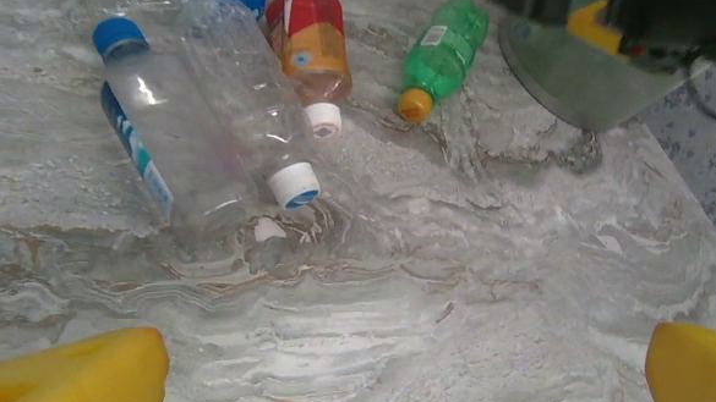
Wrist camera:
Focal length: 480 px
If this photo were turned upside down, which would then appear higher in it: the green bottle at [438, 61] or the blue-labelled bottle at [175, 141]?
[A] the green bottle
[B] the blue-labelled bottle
[B]
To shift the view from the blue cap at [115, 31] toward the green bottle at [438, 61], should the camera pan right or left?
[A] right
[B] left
[A]
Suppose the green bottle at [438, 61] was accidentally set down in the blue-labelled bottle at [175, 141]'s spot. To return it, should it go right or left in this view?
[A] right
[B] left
[A]
